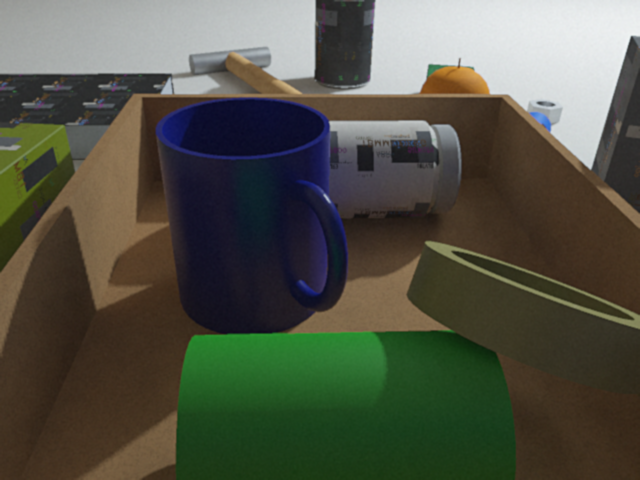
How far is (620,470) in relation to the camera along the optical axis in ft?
0.796

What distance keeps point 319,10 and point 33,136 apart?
0.409 m

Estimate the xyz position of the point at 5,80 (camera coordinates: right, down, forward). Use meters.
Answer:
(-0.339, -0.172, 0.608)

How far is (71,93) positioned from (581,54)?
751 mm

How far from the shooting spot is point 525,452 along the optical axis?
25.0 cm

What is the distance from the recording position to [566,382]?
286 millimetres

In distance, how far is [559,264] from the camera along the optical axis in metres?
0.359

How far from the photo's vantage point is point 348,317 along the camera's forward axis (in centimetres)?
32.7

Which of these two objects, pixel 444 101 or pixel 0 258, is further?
pixel 444 101

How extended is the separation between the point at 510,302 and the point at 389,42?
824 mm

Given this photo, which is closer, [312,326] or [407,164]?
[312,326]

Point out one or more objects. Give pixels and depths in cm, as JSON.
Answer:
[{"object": "mug", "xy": [252, 213], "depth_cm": 27.1}]

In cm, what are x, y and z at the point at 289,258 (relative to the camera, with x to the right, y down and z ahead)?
(-1.6, 1.0, 29.3)

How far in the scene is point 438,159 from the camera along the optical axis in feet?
1.272

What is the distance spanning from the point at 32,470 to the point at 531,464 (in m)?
0.213

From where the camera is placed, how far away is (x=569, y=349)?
0.190 meters

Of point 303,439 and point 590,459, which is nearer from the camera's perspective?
point 303,439

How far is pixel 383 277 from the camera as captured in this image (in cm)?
36.1
